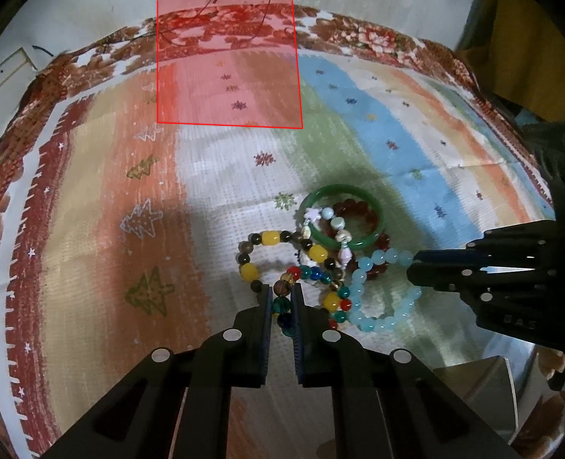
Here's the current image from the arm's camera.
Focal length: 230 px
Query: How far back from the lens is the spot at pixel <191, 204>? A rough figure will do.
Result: Depth: 20 cm.
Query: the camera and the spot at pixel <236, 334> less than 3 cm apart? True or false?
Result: false
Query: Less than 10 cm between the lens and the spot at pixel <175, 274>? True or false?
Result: false
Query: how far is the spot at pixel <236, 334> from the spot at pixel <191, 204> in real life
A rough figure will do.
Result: roughly 15 cm
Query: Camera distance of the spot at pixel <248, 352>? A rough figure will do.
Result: Roughly 7 cm.
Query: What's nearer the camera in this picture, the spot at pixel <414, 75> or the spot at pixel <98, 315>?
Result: The spot at pixel <98, 315>.
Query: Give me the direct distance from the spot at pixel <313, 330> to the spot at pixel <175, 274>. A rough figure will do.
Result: I'd say 13 cm.
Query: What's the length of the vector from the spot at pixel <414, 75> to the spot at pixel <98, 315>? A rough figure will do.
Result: Around 93 cm.
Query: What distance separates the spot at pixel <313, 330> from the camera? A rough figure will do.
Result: That's 8 cm.
